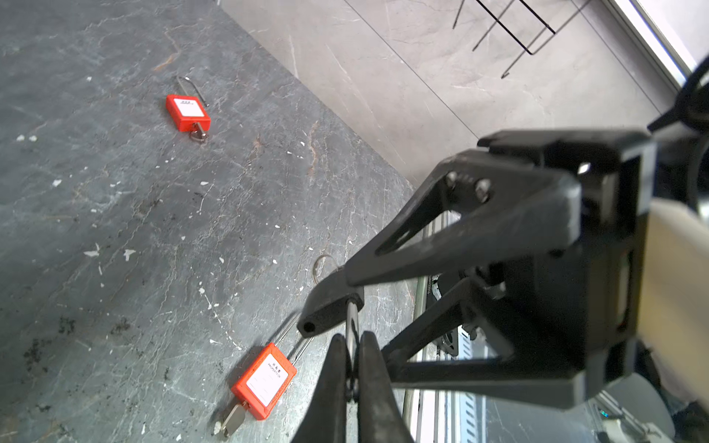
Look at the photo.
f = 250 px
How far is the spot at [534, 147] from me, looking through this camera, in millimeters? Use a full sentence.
The spot at [534, 147] has a depth from the camera of 93 mm.

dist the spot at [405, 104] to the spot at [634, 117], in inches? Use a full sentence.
The distance separating the spot at [405, 104] and the spot at [634, 117] is roughly 18.2 in.

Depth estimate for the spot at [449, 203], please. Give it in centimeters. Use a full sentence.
Looking through the camera, the spot at [449, 203] is about 12.1 cm away.

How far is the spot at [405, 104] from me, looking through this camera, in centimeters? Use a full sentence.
The distance from the camera to the spot at [405, 104] is 62.6 cm.

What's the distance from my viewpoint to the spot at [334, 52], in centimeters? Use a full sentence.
The spot at [334, 52] lies at roughly 61.2 cm from the camera.

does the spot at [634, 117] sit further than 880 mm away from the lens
No

